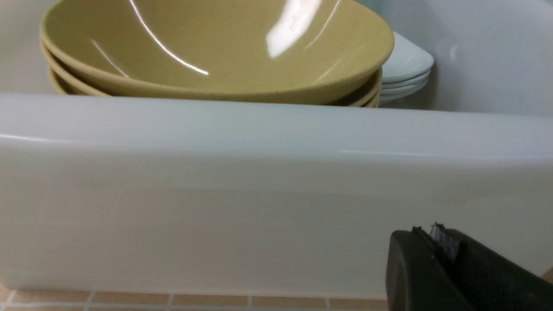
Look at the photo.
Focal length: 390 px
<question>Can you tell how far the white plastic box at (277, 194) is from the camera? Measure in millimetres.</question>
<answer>The white plastic box at (277, 194) appears at a camera distance of 147 mm.</answer>
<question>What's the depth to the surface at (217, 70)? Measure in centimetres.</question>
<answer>Relative to the camera, the surface at (217, 70) sits at a depth of 32.3 cm.</answer>
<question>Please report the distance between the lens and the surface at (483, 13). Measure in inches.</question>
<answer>In this image, the depth of the surface at (483, 13) is roughly 13.3 in.</answer>
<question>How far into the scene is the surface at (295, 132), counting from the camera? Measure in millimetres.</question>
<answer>From the lens, the surface at (295, 132) is about 135 mm away.</answer>
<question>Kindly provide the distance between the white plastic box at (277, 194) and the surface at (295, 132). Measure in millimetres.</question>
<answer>A straight line from the white plastic box at (277, 194) to the surface at (295, 132) would be 26 mm long.</answer>
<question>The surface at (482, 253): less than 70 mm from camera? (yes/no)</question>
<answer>No</answer>
